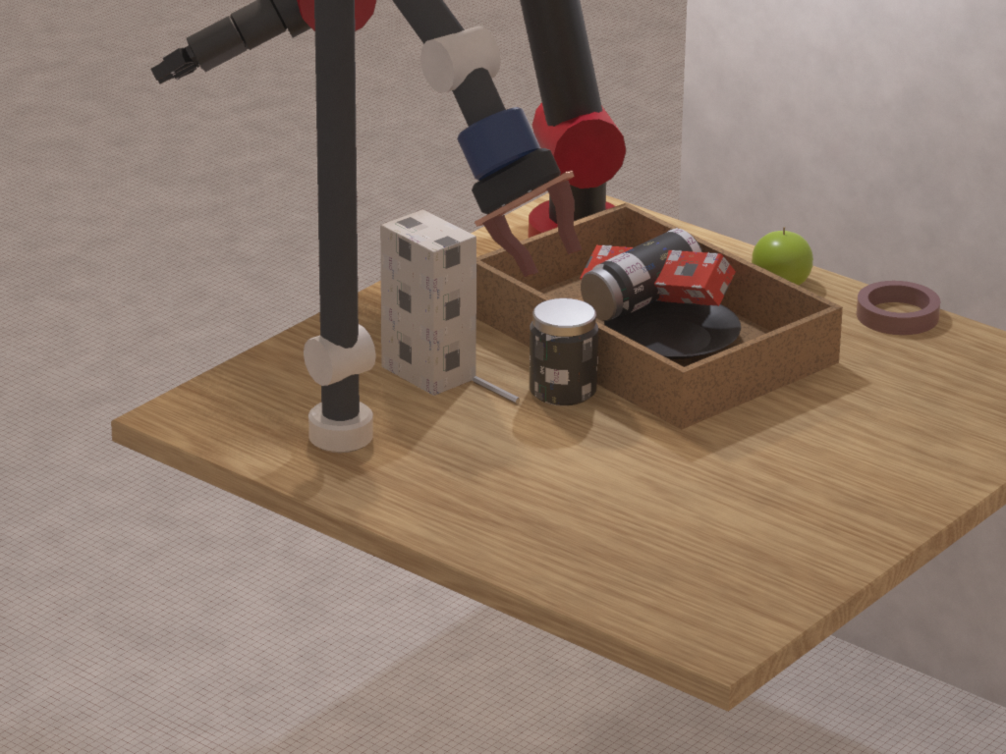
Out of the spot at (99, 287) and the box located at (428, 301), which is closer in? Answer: The box located at (428, 301)
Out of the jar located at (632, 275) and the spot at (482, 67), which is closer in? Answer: The spot at (482, 67)
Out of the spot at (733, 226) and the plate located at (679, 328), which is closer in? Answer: The plate located at (679, 328)
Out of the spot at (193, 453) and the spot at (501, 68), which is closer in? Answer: The spot at (193, 453)
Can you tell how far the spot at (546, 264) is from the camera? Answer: 4.01 meters
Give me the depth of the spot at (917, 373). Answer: 3.84 meters
